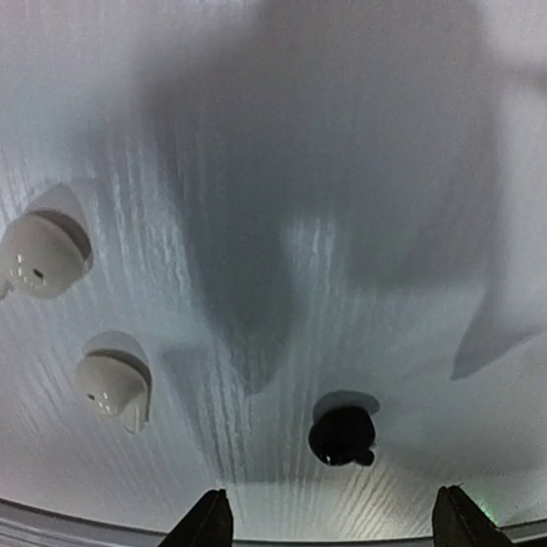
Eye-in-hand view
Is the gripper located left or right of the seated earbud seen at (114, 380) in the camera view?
Right

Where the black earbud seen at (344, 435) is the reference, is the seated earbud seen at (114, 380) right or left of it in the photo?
Left

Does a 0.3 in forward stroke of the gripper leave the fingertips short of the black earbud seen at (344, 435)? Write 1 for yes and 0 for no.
1

